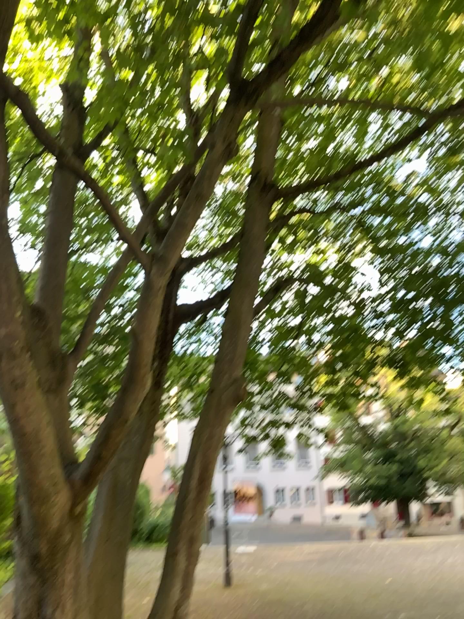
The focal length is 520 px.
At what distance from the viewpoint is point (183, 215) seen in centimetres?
278

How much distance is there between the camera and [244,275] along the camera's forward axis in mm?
3982

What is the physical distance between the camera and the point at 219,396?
3.78 meters

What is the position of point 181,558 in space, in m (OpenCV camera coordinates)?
(-0.35, 1.78, 3.61)

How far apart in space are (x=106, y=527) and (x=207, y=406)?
1.05 m

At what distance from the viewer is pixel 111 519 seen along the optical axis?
3525 millimetres

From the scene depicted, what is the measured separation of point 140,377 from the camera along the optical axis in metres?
2.87

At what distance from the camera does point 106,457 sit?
3.09 m

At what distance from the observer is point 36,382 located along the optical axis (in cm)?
270

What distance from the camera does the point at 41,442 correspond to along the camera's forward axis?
9.34 ft

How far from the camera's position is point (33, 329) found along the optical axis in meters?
2.71

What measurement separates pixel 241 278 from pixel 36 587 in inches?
97.8

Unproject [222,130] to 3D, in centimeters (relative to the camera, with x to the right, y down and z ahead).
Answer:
(-5, -91, 272)

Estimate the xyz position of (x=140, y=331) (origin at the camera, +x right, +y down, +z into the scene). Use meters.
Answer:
(-0.50, 0.16, 2.84)

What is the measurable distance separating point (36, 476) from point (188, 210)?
175 cm
